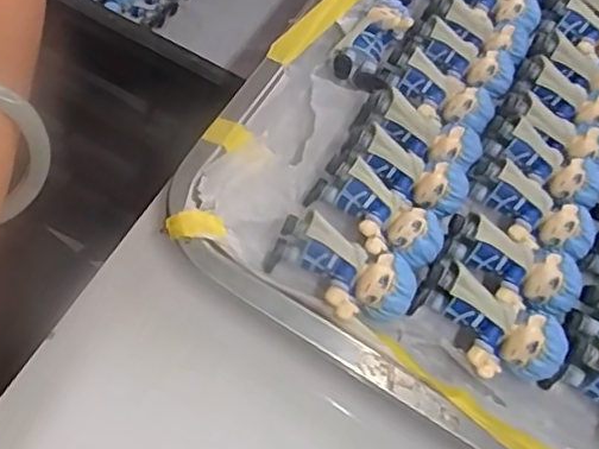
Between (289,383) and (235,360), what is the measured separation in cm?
2.4

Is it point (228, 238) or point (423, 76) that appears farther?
point (423, 76)

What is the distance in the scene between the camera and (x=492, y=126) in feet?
1.174

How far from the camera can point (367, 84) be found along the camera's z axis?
1.178ft

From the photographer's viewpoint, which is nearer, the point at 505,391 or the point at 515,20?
the point at 505,391

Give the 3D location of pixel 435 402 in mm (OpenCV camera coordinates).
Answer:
(51, 67, 279)

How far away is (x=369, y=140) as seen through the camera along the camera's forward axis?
12.74 inches

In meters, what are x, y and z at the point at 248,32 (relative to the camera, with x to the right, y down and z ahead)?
(-0.060, -0.228, 0.759)

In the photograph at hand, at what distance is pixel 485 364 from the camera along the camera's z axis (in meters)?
0.298

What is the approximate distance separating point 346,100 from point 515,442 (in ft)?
0.580

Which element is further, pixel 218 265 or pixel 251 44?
pixel 251 44

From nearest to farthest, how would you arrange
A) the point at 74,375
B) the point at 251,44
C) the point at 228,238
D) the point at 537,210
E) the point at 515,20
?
the point at 74,375, the point at 228,238, the point at 537,210, the point at 515,20, the point at 251,44

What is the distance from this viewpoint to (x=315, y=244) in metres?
0.293

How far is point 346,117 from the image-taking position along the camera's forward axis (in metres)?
0.359

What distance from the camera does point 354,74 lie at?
1.206 feet

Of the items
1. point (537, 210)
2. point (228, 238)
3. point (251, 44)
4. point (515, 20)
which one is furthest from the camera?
point (251, 44)

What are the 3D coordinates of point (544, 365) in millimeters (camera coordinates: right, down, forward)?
(97, 54, 296)

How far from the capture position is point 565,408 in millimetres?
313

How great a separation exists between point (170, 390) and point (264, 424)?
4.0 centimetres

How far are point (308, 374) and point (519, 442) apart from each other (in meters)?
0.083

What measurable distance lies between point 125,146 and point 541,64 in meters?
0.481

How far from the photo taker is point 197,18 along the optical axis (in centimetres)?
75.5

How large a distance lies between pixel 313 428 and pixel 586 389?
0.374 ft
